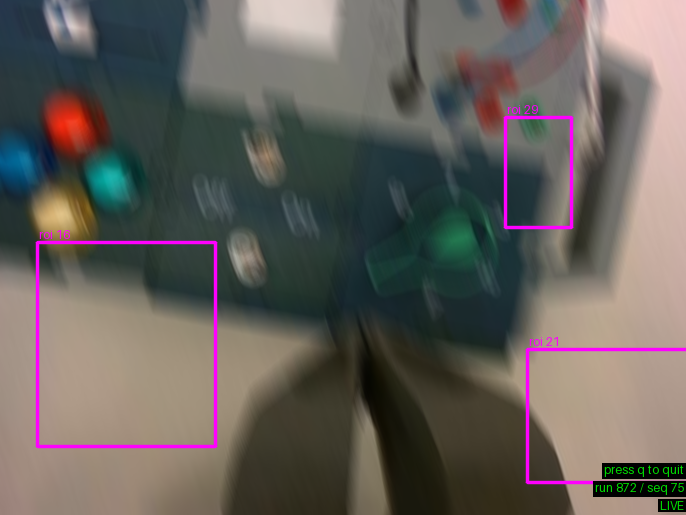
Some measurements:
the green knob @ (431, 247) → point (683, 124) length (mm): 242
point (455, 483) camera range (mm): 70
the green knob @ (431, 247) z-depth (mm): 229
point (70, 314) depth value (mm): 327
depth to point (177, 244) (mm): 236
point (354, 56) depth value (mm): 229
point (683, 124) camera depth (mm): 328
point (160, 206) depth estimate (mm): 235
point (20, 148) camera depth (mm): 220
